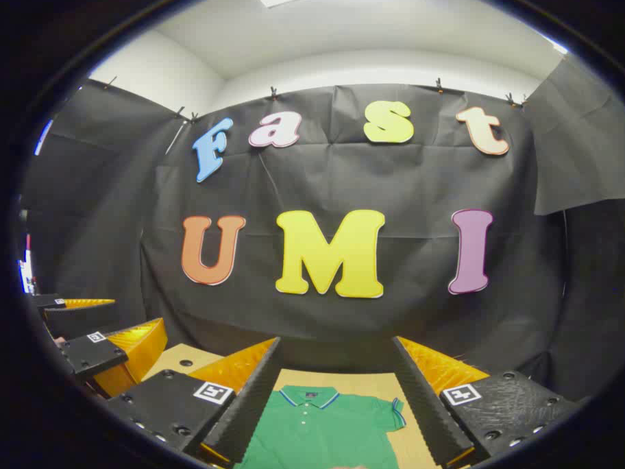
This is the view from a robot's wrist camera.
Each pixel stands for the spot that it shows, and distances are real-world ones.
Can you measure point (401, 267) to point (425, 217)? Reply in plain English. The direct distance between point (401, 267) and point (425, 217) works out to 20.6 centimetres.
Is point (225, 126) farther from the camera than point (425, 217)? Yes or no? Yes
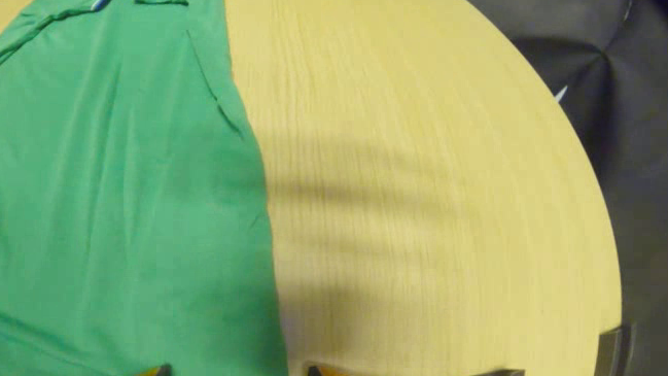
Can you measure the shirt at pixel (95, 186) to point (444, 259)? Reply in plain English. The direct distance between the shirt at pixel (95, 186) and point (444, 259) works out to 19.7 centimetres.
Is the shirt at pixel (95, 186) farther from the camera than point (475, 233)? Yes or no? No
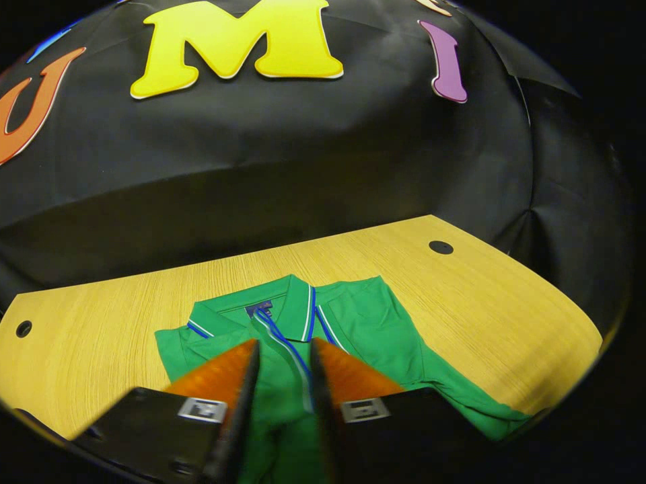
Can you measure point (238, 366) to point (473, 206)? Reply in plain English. The direct distance between point (238, 366) and point (473, 206) works out to 63.8 centimetres.
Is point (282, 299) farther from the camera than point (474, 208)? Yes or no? No
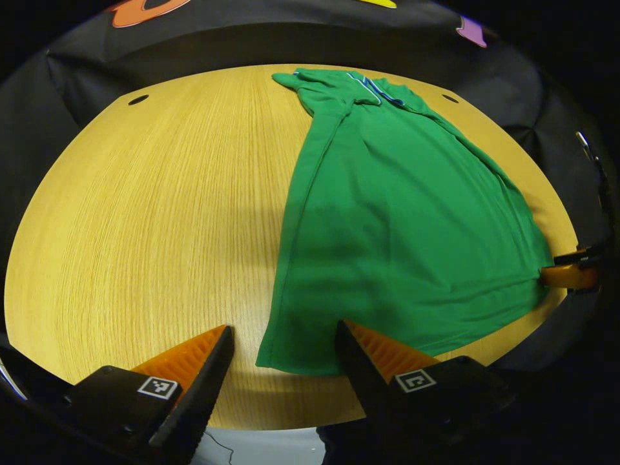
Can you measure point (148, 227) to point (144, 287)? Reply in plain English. The direct distance between point (148, 227) and point (144, 287) works out to 5.6 centimetres.
